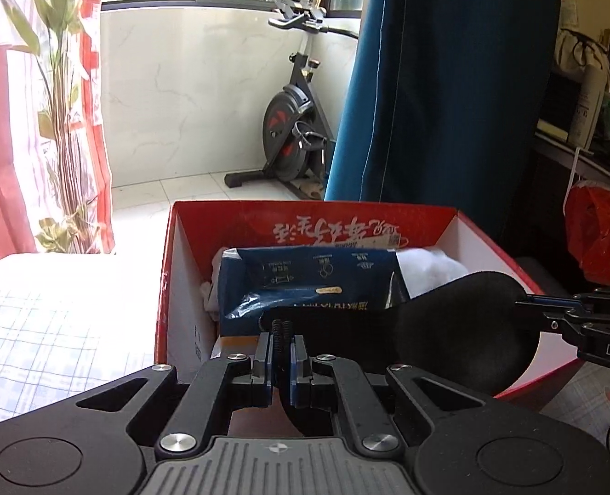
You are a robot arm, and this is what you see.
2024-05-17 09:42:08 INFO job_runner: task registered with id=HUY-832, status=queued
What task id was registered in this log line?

The registered task id is HUY-832.

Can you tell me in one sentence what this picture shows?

A black gripper reaches toward an open box holding a dark blue packet and some other items, in a room with curtains and an exercise bike in the background.

Camera-wise, the spot at pixel <438, 231> or the blue packet at <313, 281>, which is closer?

The blue packet at <313, 281>, I think.

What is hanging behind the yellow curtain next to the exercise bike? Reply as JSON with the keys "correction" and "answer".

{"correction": "The curtain next to the exercise bike is blue, not yellow.", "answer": "It can't be seen what, if anything, hangs behind it."}

Along the viewing direction, how far away is the point at <313, 221>?

32.7 centimetres, roughly.

camera to the spot at pixel <122, 77> distance pls

The depth is 143.6 centimetres.

Hey, which is nearer the camera, the spot at pixel <165, 191> or the point at <32, 345>?

The point at <32, 345> is nearer.

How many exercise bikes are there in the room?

Just one

